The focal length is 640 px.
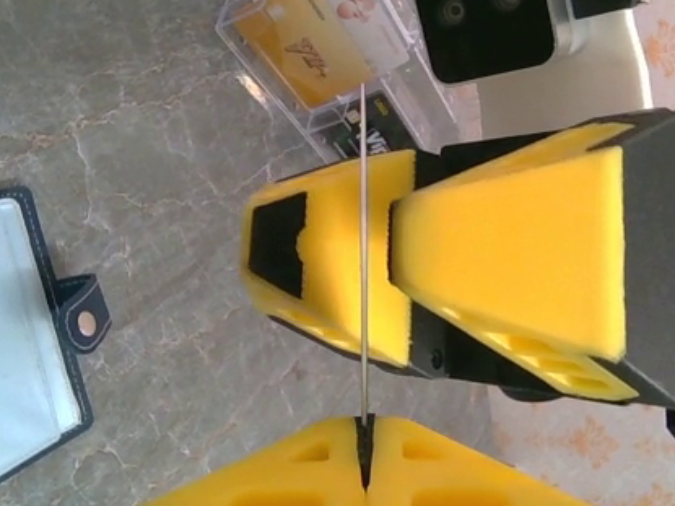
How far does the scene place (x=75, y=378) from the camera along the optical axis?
0.27 meters

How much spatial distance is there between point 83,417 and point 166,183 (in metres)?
0.12

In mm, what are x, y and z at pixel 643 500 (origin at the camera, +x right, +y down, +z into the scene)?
(334, 269, 699)

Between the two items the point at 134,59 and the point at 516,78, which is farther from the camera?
the point at 134,59

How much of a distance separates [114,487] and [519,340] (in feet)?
0.78

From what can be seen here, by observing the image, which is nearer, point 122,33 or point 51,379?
point 51,379

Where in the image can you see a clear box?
(334, 4)

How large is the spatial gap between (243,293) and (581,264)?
288 mm

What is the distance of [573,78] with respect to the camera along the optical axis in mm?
170

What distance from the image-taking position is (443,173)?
0.18m

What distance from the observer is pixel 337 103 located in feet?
1.41

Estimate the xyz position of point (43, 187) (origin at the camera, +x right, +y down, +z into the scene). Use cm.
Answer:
(-12.2, -2.7, 26.6)

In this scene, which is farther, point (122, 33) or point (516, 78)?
point (122, 33)

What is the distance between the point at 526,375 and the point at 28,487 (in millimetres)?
198

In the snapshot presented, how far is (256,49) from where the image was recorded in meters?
0.39

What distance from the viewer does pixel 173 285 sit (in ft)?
1.07

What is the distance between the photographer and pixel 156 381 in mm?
313

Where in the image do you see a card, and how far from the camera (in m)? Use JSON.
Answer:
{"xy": [308, 44], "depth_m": 0.391}

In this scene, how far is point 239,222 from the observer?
14.69 inches
